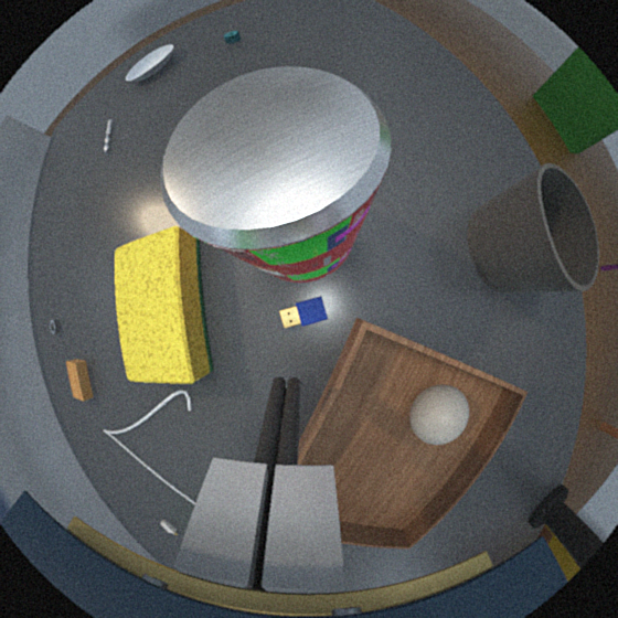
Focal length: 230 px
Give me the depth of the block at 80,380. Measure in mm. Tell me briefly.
Approximately 169 millimetres.
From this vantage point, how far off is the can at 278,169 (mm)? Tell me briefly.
Looks like 51 millimetres.
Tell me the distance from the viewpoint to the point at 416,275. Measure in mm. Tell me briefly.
Roughly 155 millimetres from the viewpoint.
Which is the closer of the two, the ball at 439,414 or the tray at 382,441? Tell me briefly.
The ball, it seems.
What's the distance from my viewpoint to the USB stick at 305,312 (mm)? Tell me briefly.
Depth: 152 millimetres.
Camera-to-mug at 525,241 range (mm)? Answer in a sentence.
The depth is 88 millimetres.
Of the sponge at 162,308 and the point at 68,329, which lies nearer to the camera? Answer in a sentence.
The sponge at 162,308 is closer to the camera.
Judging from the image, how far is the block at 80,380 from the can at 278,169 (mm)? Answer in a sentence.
It's about 306 millimetres.
